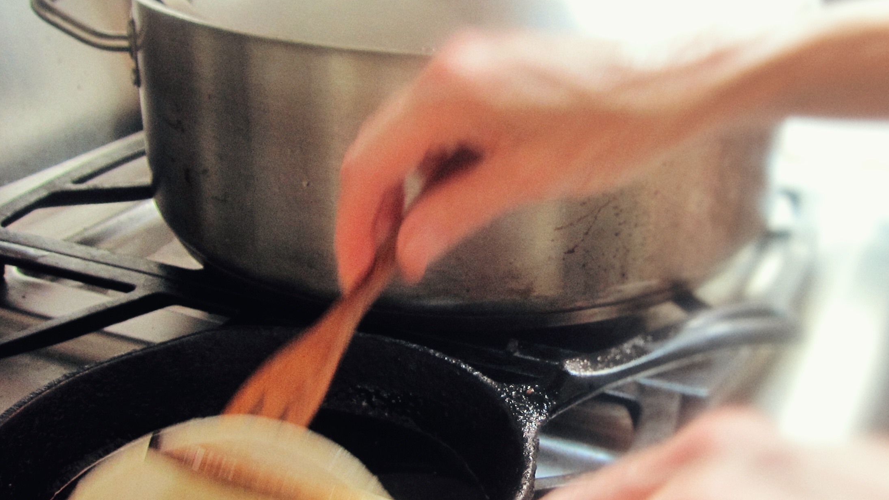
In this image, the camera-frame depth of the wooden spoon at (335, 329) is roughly 25.5 inches.
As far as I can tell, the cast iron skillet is 27.9 inches from the camera.
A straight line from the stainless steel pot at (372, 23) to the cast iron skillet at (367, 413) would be 7.6 inches long.
